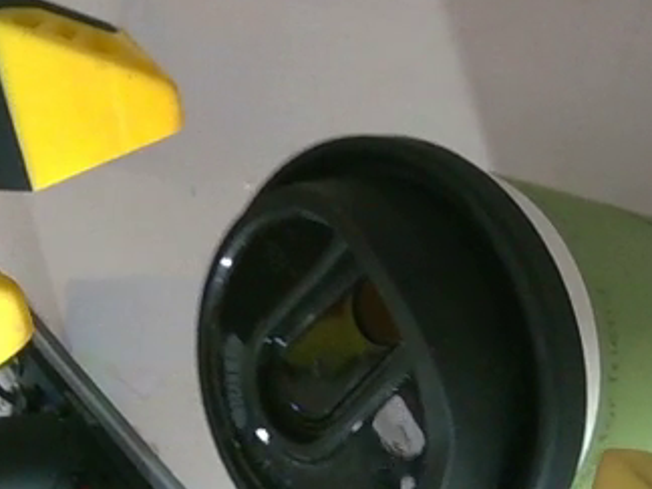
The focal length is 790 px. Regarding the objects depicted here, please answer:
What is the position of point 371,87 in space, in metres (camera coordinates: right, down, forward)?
(0.018, -0.063, 0.318)

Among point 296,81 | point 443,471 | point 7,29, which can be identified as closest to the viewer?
point 443,471

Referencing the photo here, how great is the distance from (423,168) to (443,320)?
3.0 cm

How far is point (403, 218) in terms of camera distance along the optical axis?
13.7 cm

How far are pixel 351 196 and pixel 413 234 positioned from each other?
14 mm

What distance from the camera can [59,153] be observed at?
23.7cm

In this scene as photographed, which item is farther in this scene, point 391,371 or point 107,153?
point 107,153

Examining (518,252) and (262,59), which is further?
(262,59)

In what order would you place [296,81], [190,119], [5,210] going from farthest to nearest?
[5,210]
[190,119]
[296,81]

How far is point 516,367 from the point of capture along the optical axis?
13.3 cm

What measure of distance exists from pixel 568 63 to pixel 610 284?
0.119 meters

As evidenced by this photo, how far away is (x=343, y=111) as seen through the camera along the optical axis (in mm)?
330

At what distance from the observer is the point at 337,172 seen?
16.0 cm

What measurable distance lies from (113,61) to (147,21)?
9.92 inches

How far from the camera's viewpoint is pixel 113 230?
0.483 meters

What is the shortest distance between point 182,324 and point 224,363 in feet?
0.852

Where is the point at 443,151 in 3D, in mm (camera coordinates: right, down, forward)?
(22, -17, 149)

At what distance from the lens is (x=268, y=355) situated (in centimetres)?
16.0

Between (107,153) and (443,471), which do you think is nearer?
(443,471)

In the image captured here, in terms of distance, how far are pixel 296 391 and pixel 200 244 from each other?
0.856ft

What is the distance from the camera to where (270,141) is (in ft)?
1.203

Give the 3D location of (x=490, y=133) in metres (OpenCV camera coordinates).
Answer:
(0.056, -0.038, 0.276)

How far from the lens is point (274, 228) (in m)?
0.154
